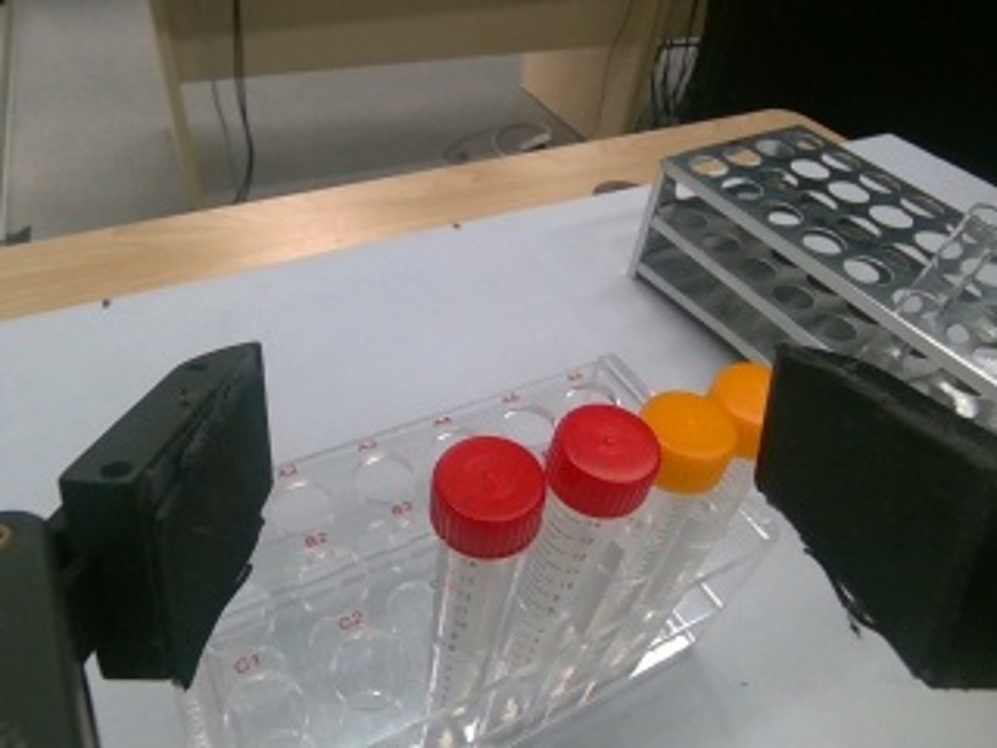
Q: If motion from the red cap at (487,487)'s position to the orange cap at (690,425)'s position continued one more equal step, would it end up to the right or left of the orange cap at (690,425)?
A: right
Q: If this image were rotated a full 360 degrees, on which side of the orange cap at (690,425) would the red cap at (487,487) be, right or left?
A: left
